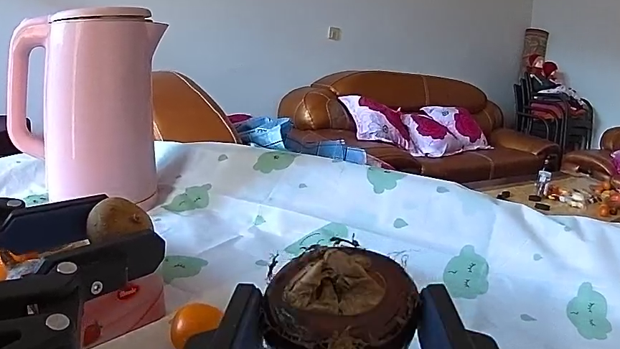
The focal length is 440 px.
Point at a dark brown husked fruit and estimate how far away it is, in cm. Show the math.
Pixel: (341, 310)
Edge pixels: (265, 296), (408, 343)
Size in pixels = sqrt((408 - 265)**2 + (343 - 296)**2) = 151 px
Real size ~ 3.9 cm
Distance = focal length * real size / size in pixels = 440 * 3.9 / 151 = 11.4 cm
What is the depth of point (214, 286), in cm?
33.5
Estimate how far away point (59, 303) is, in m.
0.11
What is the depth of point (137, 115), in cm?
44.2
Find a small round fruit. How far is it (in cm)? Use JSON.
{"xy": [194, 317], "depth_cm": 24.6}
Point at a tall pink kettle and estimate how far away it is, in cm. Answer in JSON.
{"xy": [95, 142], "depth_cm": 41.4}
